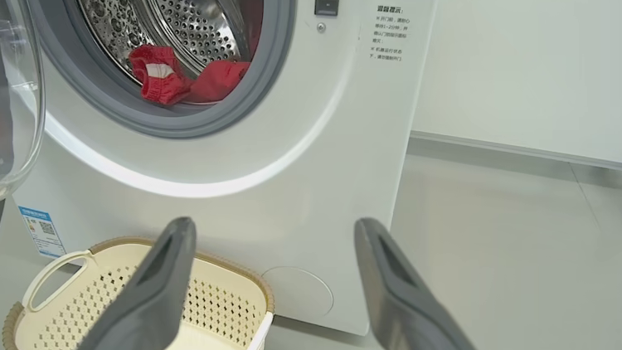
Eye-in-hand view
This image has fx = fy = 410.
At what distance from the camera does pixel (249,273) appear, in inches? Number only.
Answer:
20.1
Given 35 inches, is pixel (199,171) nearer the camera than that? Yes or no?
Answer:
yes
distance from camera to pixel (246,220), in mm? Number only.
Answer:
512
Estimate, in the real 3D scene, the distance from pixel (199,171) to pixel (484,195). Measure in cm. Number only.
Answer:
74.2
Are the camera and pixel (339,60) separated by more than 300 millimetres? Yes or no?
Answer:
yes
